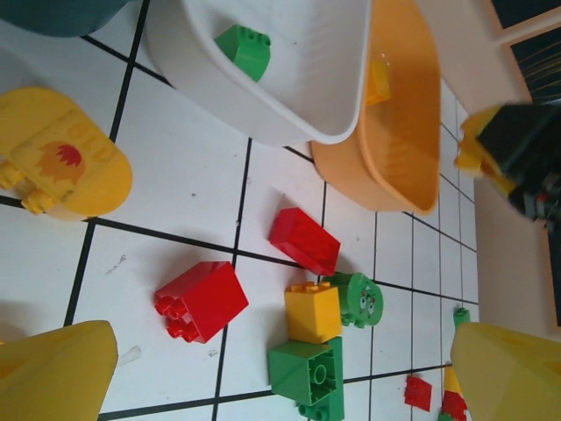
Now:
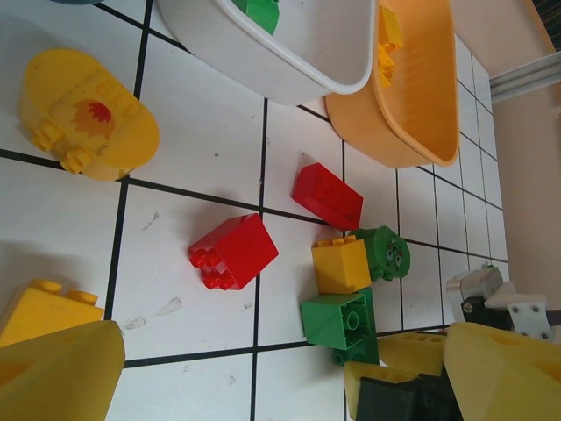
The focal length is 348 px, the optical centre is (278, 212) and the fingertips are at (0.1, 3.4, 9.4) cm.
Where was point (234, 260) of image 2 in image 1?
[201, 311]
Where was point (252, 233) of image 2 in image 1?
[221, 284]
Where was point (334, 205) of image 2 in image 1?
[310, 250]
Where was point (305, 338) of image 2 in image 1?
[270, 386]
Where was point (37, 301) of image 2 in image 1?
out of view
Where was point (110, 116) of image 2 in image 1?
[81, 159]
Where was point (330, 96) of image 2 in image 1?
[315, 142]
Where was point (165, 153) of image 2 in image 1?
[138, 194]
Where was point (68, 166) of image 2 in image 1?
[29, 208]
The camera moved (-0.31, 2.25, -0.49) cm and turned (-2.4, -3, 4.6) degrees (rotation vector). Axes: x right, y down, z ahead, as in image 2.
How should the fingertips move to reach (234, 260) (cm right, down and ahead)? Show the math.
Match in image 1: (201, 311)
Lens distortion: small
With the camera's turn undone = (201, 311) rotated by (2.4, 3, -4.6) degrees = (228, 300)
Parallax in y = 300 − 260 = 40 px
Pixels from centre = 300 − 212 = 88 px
Depth = (focal length × move down − pixels from centre × move ahead) / parallax = (348 × 2.25 − 88 × (-0.49)) / 40 = (783 − (-43.12)) / 40 = 826.12 / 40 = 20.7 cm
Right of the camera = (x − centre x) × depth / focal length = (234 − 278) × 20.7 / 348 = -2.6 cm
Down from the camera = (y − centre y) × depth / focal length = (260 − 212) × 20.7 / 348 = 2.9 cm
From the fingertips = (right, down, depth) − fingertips = (-2.6, 2.9, 20.7) − (0.1, 3.4, 9.4) = (-2.7, -0.5, 11.3) cm
Would the fingertips close on that exact spot? no
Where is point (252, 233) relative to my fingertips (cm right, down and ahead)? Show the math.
Match in image 1: (221, 284)
Lens distortion: small
With the camera's turn undone = (221, 284) rotated by (2.4, 3, -4.6) degrees = (245, 272)
Parallax in y = 272 − 233 = 39 px
Pixels from centre = 272 − 212 = 60 px
Depth = (focal length × move down − pixels from centre × move ahead) / parallax = (348 × 2.25 − 60 × (-0.49)) / 39 = (783 − (-29.4)) / 39 = 812.4 / 39 = 20.8 cm
Right of the camera = (x − centre x) × depth / focal length = (252 − 278) × 20.8 / 348 = -1.6 cm
Down from the camera = (y − centre y) × depth / focal length = (233 − 212) × 20.8 / 348 = 1.3 cm
From the fingertips = (right, down, depth) − fingertips = (-1.6, 1.3, 20.8) − (0.1, 3.4, 9.4) = (-1.7, -2.1, 11.4) cm
Would the fingertips close on that exact spot? no
